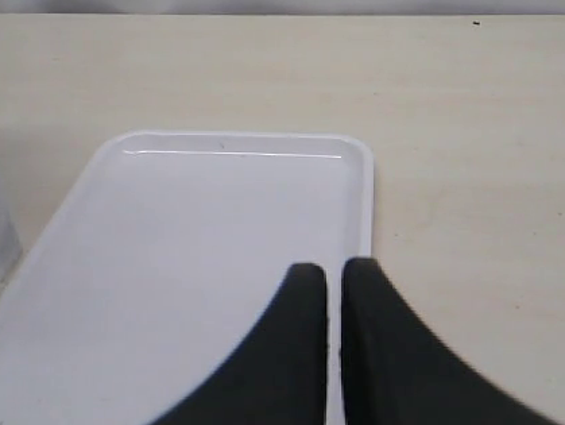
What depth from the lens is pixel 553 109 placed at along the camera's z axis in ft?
1.666

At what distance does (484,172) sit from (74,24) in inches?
18.27

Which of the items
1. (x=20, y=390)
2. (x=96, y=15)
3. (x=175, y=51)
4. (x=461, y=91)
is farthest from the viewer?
(x=96, y=15)

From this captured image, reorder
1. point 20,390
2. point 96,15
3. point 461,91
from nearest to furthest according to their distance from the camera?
point 20,390 → point 461,91 → point 96,15

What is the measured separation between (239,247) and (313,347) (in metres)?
0.315

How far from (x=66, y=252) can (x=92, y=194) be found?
55 mm

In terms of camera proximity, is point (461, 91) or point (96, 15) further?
point (96, 15)

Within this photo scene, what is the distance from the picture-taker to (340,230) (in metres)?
0.408

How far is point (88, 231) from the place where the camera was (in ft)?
1.379

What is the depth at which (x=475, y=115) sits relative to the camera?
509 millimetres

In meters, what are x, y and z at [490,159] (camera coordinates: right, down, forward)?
(0.146, -0.037, 0.460)

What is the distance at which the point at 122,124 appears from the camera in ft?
1.722

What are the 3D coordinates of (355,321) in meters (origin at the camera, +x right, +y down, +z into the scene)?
(0.010, 0.015, 0.095)

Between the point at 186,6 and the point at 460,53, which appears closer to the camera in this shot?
the point at 460,53

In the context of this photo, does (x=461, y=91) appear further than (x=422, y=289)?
Yes

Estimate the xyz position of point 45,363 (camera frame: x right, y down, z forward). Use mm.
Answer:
(-116, 73, 341)

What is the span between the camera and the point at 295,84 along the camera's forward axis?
564 mm

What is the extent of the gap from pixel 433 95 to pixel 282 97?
0.125m

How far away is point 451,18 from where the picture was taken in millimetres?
661

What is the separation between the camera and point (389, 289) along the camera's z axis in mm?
103

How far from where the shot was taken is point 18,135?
1.708 feet

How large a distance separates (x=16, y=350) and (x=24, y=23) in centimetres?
46.7

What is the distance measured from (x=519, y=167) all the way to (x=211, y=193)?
21.1cm
